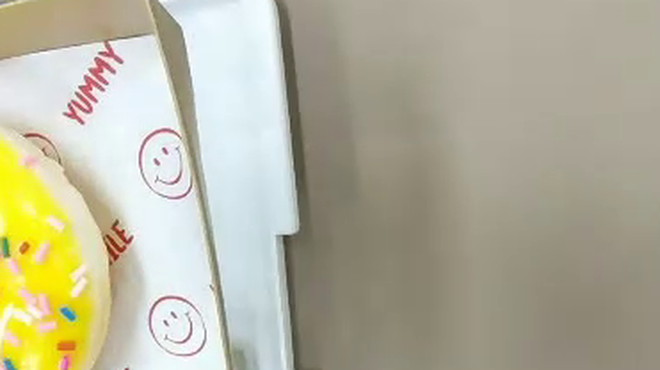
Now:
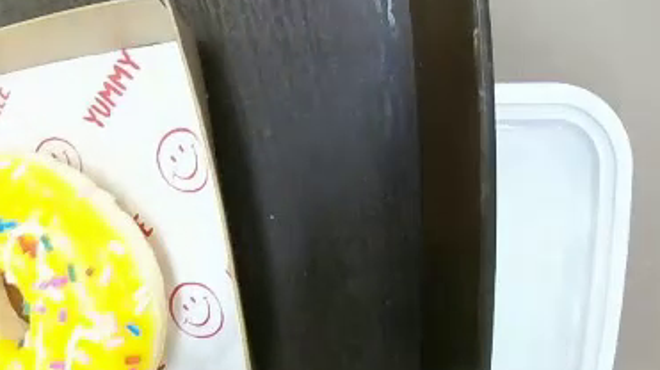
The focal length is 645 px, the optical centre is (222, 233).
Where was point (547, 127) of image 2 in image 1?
[211, 0]
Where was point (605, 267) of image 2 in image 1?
[267, 105]
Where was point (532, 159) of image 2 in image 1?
[207, 30]
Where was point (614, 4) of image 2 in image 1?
out of view
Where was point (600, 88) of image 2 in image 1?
out of view
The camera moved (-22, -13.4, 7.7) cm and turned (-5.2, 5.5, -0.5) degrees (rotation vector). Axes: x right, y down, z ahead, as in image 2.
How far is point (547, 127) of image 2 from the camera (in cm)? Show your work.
In image 1: (211, 0)
Lens distortion: too large to triangulate
Estimated depth: about 31.5 cm
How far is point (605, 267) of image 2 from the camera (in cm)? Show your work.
In image 1: (267, 105)
Lens distortion: too large to triangulate
Estimated depth: about 31.1 cm
